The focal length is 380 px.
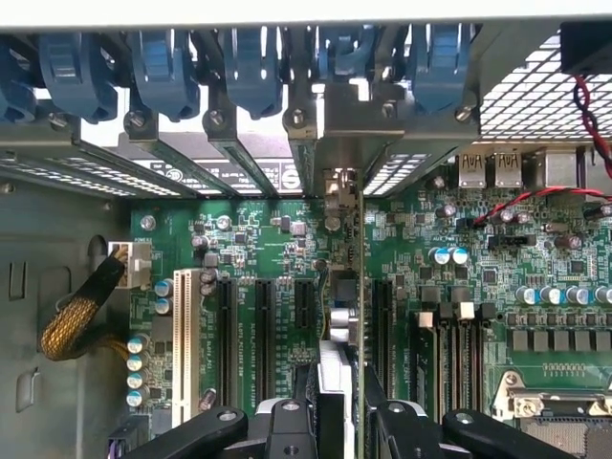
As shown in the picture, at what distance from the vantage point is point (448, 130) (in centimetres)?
9.3

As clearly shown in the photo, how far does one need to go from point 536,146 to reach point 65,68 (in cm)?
18.2

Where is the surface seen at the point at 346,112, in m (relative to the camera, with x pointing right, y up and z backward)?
(0.010, 0.030, -0.093)

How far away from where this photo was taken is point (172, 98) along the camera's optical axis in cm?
8.4

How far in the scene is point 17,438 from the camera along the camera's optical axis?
0.455ft

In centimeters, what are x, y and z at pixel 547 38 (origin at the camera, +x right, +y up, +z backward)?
(5.5, 4.4, -8.4)

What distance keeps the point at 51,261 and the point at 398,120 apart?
15.0cm

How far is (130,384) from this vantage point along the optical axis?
19.4cm

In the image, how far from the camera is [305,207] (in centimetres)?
20.4

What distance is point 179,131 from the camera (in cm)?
9.7

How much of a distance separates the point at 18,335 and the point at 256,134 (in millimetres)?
122

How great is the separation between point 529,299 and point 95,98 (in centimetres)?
20.3

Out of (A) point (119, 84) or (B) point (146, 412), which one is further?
(B) point (146, 412)

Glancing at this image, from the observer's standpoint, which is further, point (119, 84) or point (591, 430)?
point (591, 430)

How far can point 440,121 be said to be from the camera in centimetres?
9.3

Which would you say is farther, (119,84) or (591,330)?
(591,330)

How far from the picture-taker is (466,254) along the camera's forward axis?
19.1 centimetres

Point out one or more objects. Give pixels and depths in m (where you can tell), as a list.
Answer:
- green circuit board (250, 240): 0.204 m
- gpu (337, 316)
